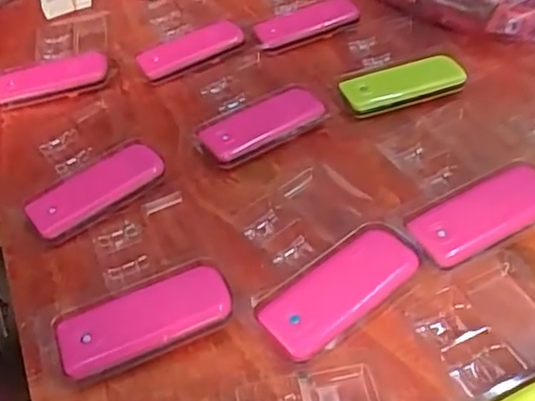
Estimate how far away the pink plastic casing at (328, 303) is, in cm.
37.0
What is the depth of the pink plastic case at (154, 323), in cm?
36.9
